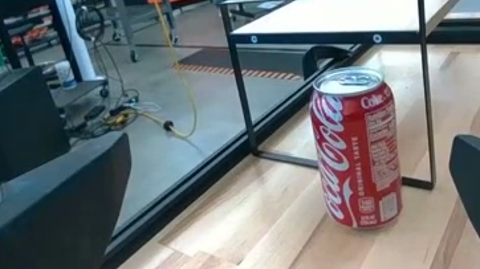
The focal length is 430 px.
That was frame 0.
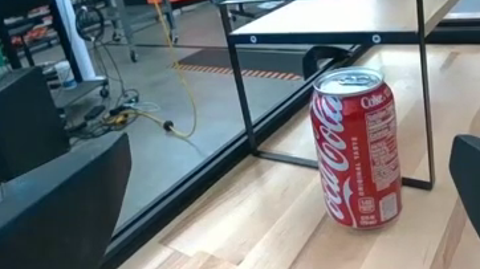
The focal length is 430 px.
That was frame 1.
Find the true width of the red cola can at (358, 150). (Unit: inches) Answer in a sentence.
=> Side to side, the width of the red cola can at (358, 150) is about 2.4 inches.
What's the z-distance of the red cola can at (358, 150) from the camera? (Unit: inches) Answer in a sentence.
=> In this image, the depth of the red cola can at (358, 150) is roughly 12.5 inches.
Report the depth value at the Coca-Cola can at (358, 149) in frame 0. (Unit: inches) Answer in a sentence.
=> The distance from the camera to the Coca-Cola can at (358, 149) in frame 0 is 12.5 inches.
